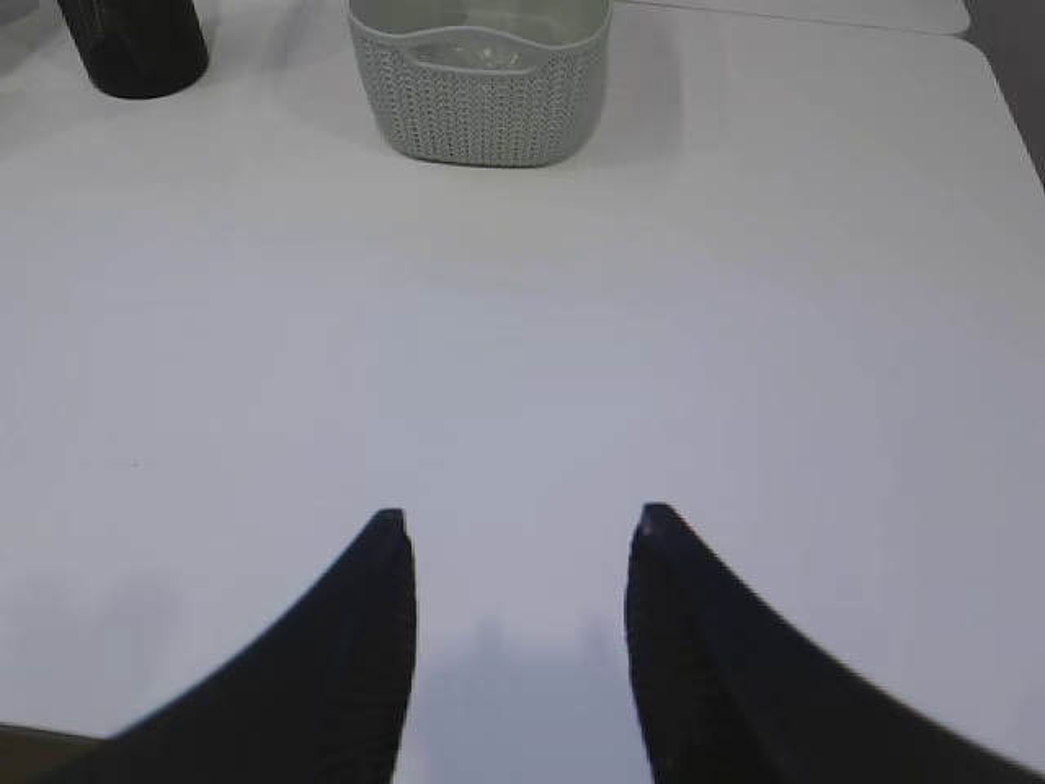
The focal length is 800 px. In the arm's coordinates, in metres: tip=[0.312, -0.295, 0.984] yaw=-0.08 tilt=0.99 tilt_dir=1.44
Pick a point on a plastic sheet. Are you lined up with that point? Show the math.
Plastic sheet: at (475, 54)
Going straight down, the gripper lands at: (471, 736)
Error right in the picture ≈ -0.004 m
Error up in the picture ≈ 0.338 m
Picture right, in the arm's axes = (cos(yaw), sin(yaw)) = (cos(-0.08), sin(-0.08)) = (0.997, -0.080)
Picture up, in the arm's axes = (-sin(yaw), cos(yaw)) = (0.080, 0.997)
Move = error right × picture right + error up × picture up = -0.004 × (0.997, -0.080) + 0.338 × (0.080, 0.997) = (0.023, 0.337) m
Target = tip + move = (0.312, -0.295) + (0.023, 0.337) = (0.335, 0.042) m
Distance to move = √(0.023² + 0.337²) = 0.338 m
Lined up (within 0.02 m)? 0.338 ≥ 0.02, so no
